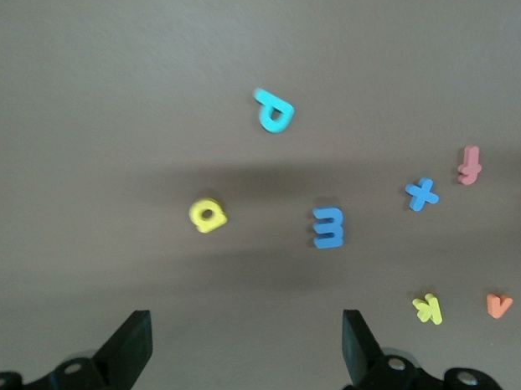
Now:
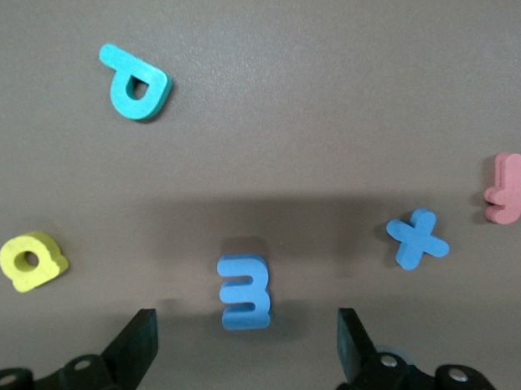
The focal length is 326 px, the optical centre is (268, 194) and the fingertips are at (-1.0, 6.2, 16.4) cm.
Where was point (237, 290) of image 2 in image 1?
[325, 226]
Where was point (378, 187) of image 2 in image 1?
[401, 165]
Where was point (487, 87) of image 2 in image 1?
[461, 108]
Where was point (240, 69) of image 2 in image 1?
[330, 99]
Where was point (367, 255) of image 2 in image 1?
[394, 204]
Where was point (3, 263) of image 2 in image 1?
[194, 216]
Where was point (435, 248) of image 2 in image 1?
[431, 198]
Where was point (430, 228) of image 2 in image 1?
[429, 188]
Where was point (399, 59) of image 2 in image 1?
[414, 91]
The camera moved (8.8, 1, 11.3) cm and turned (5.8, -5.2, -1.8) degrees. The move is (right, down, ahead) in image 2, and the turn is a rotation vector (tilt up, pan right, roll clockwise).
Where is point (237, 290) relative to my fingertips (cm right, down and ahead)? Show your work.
Same point in image 1: (325, 226)
Lens distortion: small
Corrected for the turn = (325, 226) rotated by (-5.8, 5.2, 1.8) degrees = (356, 263)
Disparity in x = 356 - 237 = 119 px
Pixels from centre = 356 - 268 = 88 px
Depth = (focal length × move right - pixels from centre × move ahead) / disparity = (326 × 8.8 - 88 × 11.3) / 119 = (2868.8 - 994.4) / 119 = 1874.4 / 119 = 15.8 cm
Right of the camera = (x - centre x) × depth / focal length = (237 - 268) × 15.8 / 326 = -1.5 cm
Down from the camera = (y - centre y) × depth / focal length = (290 - 194) × 15.8 / 326 = 4.7 cm
Offset = (right, down, depth) - fingertips = (-1.5, 4.7, 15.8) - (-1.0, 6.2, 16.4) = (-0.5, -1.5, -0.6) cm
Is that point where the fingertips would close? maybe
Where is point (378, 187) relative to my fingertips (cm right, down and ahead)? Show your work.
Same point in image 1: (401, 165)
Lens distortion: small
Corrected for the turn = (401, 165) rotated by (-5.8, 5.2, 1.8) degrees = (437, 202)
Disparity in x = 437 - 378 = 59 px
Pixels from centre = 437 - 268 = 169 px
Depth = (focal length × move right - pixels from centre × move ahead) / disparity = (326 × 8.8 - 169 × 11.3) / 59 = (2868.8 - 1909.7) / 59 = 959.1 / 59 = 16.3 cm
Right of the camera = (x - centre x) × depth / focal length = (378 - 268) × 16.3 / 326 = 5.5 cm
Down from the camera = (y - centre y) × depth / focal length = (187 - 194) × 16.3 / 326 = -0.4 cm
Offset = (right, down, depth) - fingertips = (5.5, -0.4, 16.3) - (-1.0, 6.2, 16.4) = (6.5, -6.6, -0.1) cm
Is that point where the fingertips would close? no
